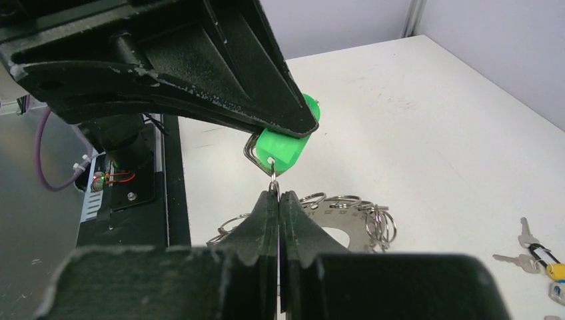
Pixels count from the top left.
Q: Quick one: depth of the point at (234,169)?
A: about 0.509m
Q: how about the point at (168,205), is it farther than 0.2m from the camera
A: yes
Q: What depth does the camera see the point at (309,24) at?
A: about 0.764m
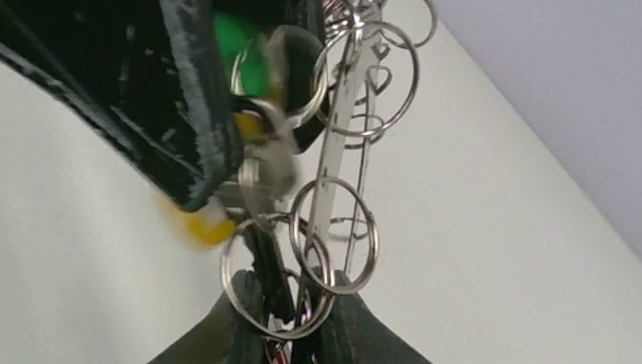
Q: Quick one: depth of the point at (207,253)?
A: about 0.413m
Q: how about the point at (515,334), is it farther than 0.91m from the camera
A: no
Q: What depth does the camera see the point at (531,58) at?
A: about 0.703m
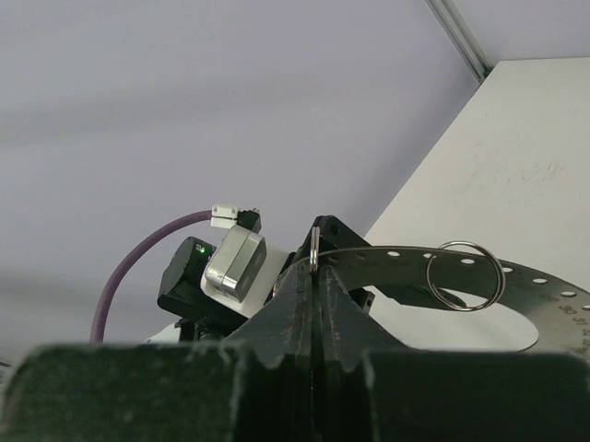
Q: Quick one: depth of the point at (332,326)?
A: about 0.085m
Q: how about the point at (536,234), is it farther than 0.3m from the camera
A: yes
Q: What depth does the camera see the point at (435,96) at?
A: about 0.854m
